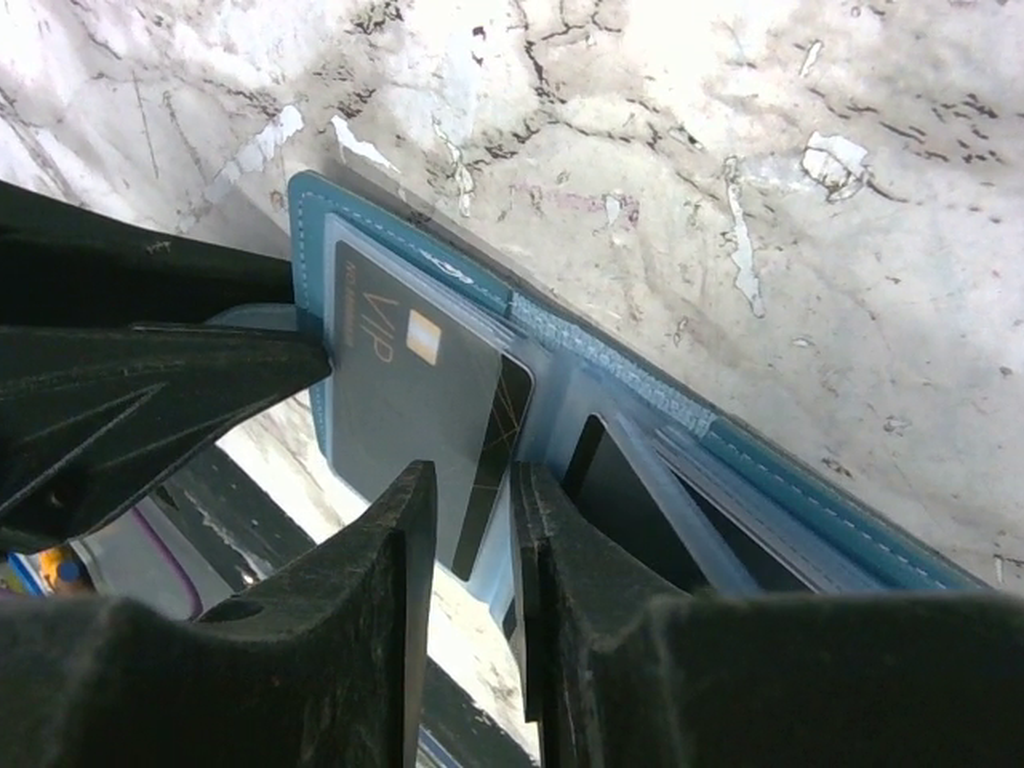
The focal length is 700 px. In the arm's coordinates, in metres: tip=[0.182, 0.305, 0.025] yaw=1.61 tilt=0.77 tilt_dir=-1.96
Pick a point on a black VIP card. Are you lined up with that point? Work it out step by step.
Black VIP card: at (429, 392)
Where the gripper would land if lowered straight down: (487, 465)
Gap right in the image ~ -0.016 m
Gap up in the image ~ 0.013 m
Image right, in the arm's axes = (cos(yaw), sin(yaw)) = (cos(1.61), sin(1.61)) = (-0.039, 0.999)
Image up, in the arm's axes = (-sin(yaw), cos(yaw)) = (-0.999, -0.039)
Move = gap right * image right + gap up * image up = -0.016 * (-0.039, 0.999) + 0.013 * (-0.999, -0.039) = (-0.012, -0.016) m
Goal = tip + move = (0.182, 0.305) + (-0.012, -0.016) = (0.170, 0.289) m
Length of the move = sqrt((-0.012)**2 + (-0.016)**2) = 0.02000 m
Lined up (within 0.02 m)? 0.02000 >= 0.02, so no
